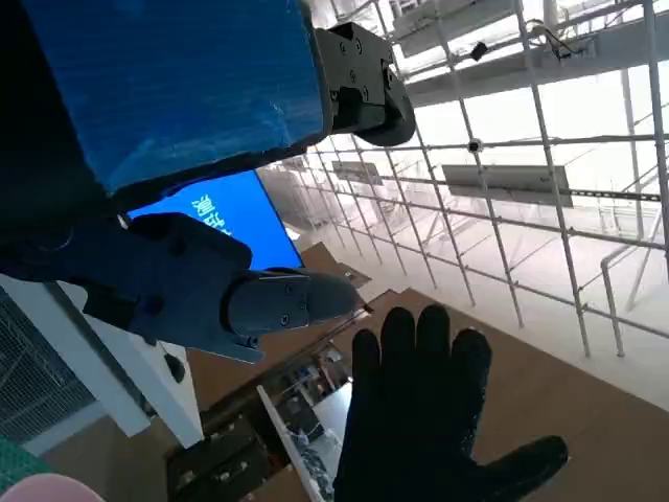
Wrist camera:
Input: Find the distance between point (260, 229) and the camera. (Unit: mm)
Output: 1140 mm
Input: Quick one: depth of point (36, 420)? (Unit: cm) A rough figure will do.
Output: 109 cm
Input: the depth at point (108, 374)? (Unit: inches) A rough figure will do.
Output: 35 in
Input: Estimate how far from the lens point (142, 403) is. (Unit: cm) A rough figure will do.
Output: 94 cm
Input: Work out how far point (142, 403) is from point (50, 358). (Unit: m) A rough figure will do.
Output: 0.39 m
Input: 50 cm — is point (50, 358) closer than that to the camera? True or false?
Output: False
